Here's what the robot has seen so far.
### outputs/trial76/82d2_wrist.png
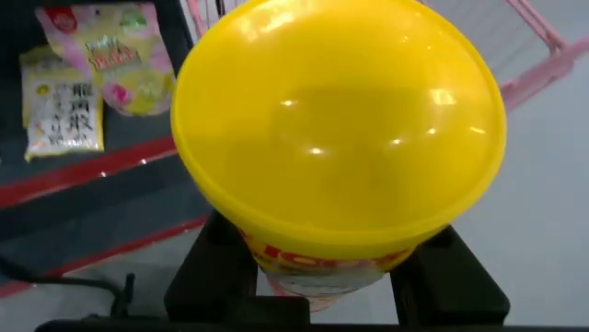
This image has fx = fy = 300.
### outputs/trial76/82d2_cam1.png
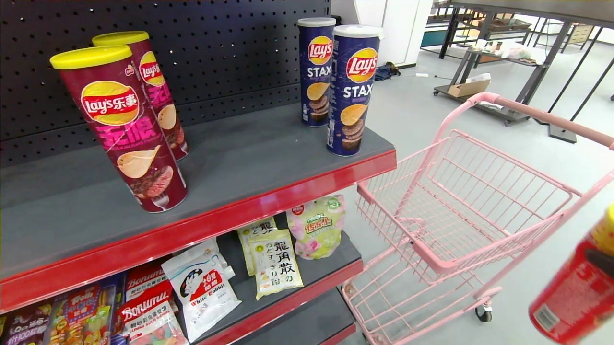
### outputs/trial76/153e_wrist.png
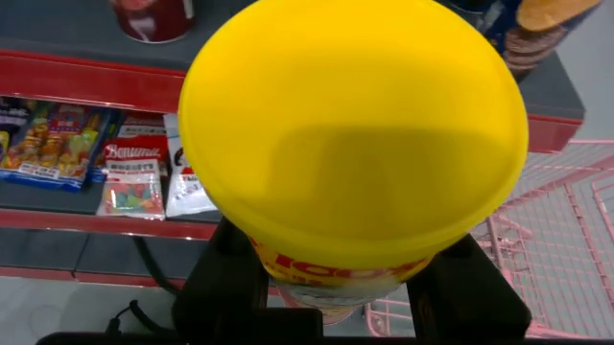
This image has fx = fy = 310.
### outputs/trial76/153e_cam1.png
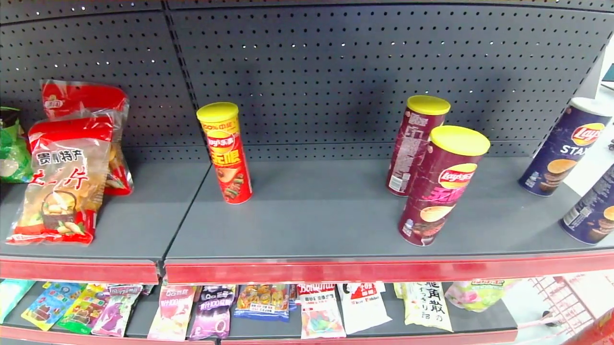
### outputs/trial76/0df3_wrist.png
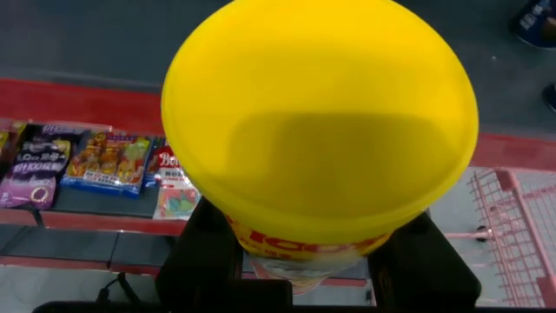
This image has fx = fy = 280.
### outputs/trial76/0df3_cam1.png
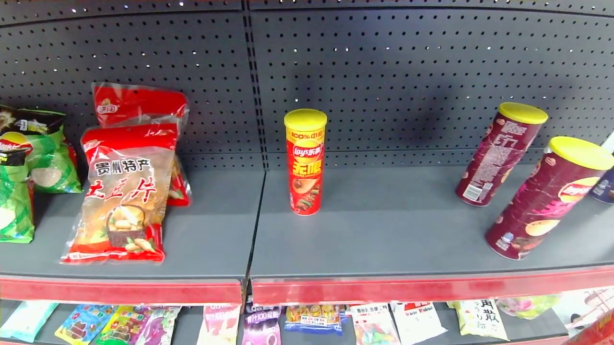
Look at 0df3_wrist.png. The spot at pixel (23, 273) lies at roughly 934mm from the camera.
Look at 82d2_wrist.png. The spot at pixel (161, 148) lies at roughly 604mm from the camera.
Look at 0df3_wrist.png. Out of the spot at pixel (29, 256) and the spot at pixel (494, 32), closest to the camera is the spot at pixel (494, 32).
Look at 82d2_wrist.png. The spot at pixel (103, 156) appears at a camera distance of 579mm.
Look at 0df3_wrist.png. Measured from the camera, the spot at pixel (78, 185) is 594mm away.
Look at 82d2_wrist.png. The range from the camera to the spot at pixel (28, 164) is 561mm.
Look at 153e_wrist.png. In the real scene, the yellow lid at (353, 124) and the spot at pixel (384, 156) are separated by 9mm, point to point.
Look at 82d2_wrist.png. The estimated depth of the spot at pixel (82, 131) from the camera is 572mm.
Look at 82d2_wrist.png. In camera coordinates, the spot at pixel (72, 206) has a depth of 899mm.
